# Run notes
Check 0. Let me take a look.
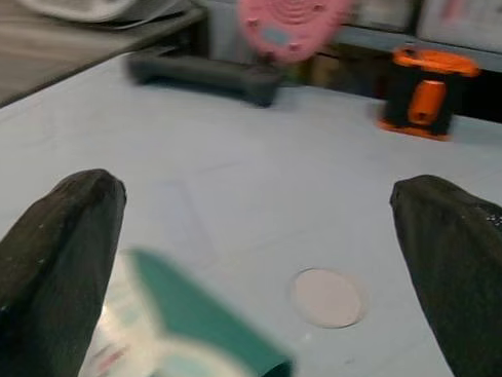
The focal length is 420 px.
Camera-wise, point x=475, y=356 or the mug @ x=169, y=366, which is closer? point x=475, y=356
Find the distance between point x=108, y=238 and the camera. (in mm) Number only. 89
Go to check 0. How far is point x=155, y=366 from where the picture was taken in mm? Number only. 143
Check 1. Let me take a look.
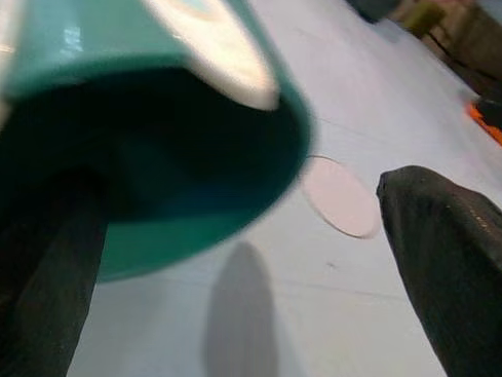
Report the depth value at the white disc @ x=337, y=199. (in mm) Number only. 207
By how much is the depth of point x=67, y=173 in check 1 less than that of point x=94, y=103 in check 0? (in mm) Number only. 389
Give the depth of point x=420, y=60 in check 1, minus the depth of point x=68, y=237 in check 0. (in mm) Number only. 374
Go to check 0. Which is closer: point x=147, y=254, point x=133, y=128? point x=147, y=254
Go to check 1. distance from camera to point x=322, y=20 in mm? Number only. 360
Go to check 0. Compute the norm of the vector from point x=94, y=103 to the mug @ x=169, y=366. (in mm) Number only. 399
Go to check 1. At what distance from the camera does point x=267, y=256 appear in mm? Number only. 159
